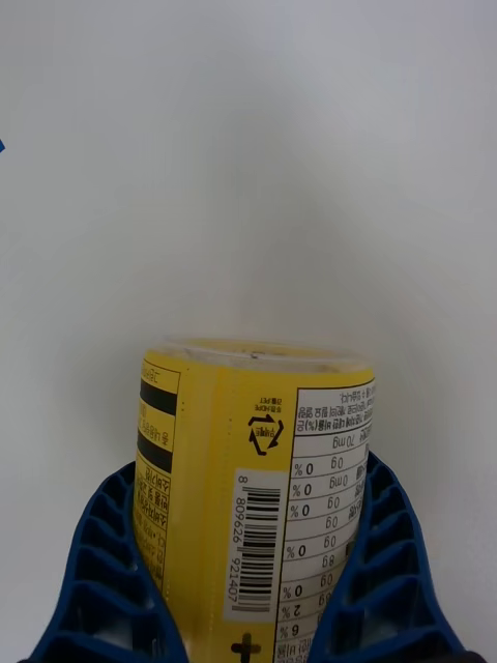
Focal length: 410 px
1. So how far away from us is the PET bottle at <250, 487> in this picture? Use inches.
3.5 in
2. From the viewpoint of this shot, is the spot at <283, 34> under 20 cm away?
yes
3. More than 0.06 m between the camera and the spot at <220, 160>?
yes
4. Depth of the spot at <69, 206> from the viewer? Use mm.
167 mm
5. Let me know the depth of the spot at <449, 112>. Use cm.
13.6 cm
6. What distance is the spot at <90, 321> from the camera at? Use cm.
16.5 cm
